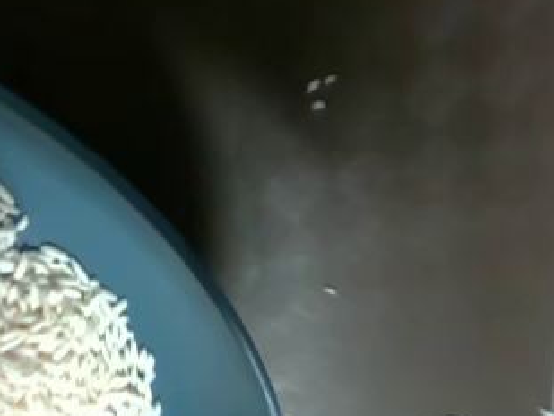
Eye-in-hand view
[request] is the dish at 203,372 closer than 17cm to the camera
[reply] yes
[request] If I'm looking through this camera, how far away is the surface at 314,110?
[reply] about 13.8cm
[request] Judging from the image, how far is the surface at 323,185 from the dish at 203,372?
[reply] about 5.2cm
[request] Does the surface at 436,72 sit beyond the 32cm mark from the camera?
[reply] no
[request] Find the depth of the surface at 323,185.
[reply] about 14.4cm
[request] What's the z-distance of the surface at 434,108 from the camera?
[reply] about 14.5cm
